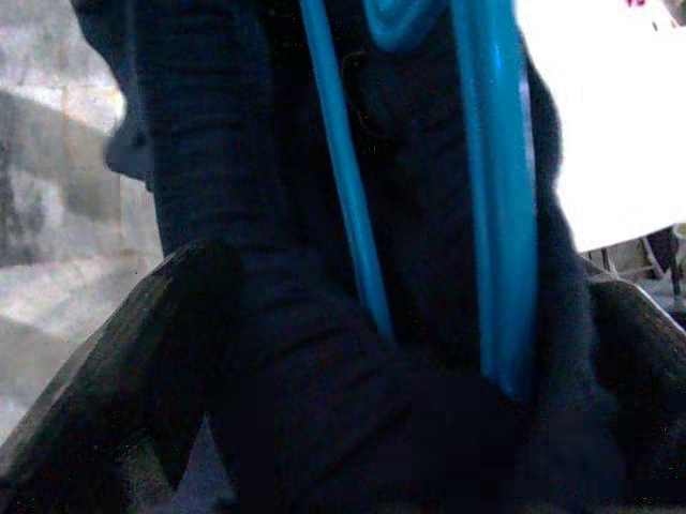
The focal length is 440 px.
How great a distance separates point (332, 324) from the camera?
9.7cm

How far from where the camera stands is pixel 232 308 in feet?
0.32

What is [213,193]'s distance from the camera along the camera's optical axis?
0.387 feet

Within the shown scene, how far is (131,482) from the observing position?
0.06 metres

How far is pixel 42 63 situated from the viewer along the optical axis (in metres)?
0.68

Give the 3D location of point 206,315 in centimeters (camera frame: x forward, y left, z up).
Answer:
(8.0, 2.5, -1.1)

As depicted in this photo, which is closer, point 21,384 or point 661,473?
point 661,473

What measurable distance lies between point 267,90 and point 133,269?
2.224 ft

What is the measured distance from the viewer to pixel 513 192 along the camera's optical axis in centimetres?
6.6

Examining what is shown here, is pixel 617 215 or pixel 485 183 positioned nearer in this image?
pixel 485 183

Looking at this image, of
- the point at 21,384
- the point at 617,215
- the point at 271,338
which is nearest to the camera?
the point at 271,338

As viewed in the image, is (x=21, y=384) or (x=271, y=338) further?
(x=21, y=384)

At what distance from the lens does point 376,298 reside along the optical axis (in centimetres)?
10.8

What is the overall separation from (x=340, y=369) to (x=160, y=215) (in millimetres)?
67

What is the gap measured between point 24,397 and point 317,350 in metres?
0.74

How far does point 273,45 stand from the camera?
0.14 m

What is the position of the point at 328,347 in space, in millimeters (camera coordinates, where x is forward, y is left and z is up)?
(92, 3, -20)

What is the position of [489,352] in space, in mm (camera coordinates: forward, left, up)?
(73, -25, -17)

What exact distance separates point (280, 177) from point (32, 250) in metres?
0.69

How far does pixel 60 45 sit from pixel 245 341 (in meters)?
0.82

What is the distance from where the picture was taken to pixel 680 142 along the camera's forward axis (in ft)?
1.47

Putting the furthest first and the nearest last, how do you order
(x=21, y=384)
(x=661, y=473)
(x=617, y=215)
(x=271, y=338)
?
(x=21, y=384), (x=617, y=215), (x=271, y=338), (x=661, y=473)

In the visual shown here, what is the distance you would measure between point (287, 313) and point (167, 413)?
0.04m
